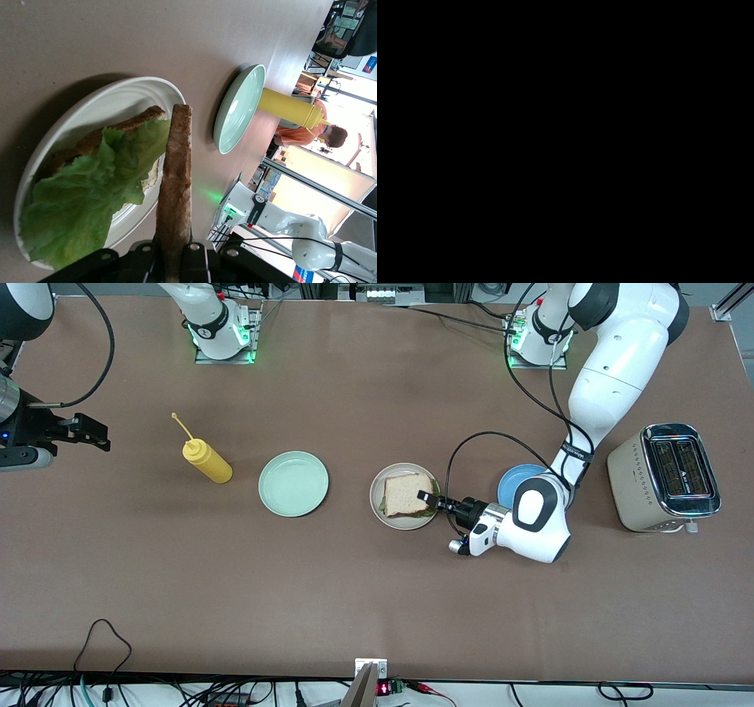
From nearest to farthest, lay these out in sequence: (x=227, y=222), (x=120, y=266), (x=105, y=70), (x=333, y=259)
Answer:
(x=120, y=266) < (x=105, y=70) < (x=333, y=259) < (x=227, y=222)

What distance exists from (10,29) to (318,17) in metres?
1.16

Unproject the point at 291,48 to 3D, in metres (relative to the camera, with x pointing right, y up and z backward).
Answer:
(0.338, 0.320, -0.760)

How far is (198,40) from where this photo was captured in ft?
0.90

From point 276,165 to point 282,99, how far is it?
3.518ft

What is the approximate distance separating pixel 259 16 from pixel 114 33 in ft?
1.07

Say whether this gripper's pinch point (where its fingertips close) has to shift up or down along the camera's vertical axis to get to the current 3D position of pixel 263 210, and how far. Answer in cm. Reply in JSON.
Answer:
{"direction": "down", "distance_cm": 19.6}

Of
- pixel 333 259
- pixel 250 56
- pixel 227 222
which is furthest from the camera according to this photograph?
pixel 227 222

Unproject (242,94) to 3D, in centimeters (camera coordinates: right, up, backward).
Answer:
(11.2, 10.7, -49.4)

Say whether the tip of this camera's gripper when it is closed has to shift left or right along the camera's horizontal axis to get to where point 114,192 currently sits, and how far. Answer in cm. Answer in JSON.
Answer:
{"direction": "left", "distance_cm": 5.6}

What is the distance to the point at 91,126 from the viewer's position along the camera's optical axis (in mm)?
188

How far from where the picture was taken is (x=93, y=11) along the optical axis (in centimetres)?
15.4

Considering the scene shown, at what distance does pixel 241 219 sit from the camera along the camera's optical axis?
916 millimetres

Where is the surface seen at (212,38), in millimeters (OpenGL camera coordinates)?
(30, 141, -302)

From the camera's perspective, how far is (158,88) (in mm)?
226

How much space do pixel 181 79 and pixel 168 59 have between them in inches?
1.70

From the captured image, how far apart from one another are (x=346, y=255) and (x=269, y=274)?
85.8 cm

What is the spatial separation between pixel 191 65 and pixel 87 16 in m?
0.15

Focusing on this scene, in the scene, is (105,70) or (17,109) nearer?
(17,109)

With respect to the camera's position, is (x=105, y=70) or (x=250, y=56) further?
(x=250, y=56)

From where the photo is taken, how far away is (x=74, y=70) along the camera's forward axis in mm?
162

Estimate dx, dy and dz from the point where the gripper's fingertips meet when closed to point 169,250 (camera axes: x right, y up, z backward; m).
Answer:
(0.000, 0.008, 0.048)

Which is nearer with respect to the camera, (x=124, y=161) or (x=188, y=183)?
(x=188, y=183)

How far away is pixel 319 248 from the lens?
0.77 metres

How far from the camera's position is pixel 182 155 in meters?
0.15

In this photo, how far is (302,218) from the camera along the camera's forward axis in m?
0.88

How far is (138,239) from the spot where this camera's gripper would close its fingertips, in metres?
0.25
